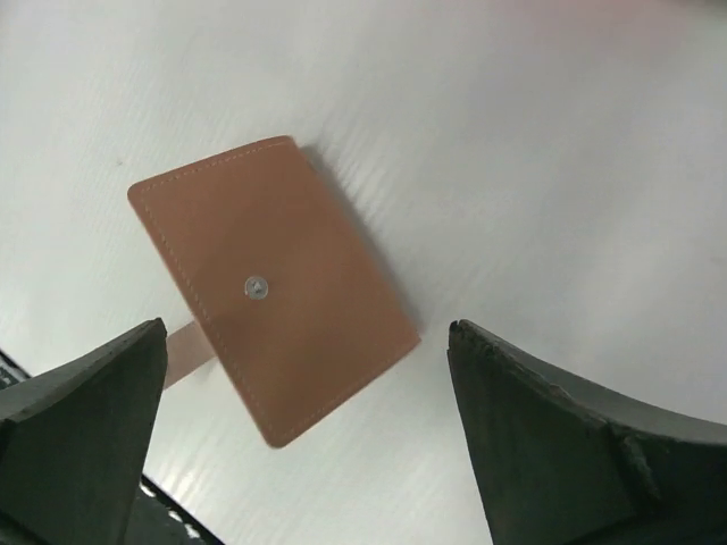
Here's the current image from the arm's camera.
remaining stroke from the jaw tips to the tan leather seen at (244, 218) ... 5.7 centimetres
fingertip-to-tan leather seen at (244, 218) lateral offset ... left by 2.4 centimetres
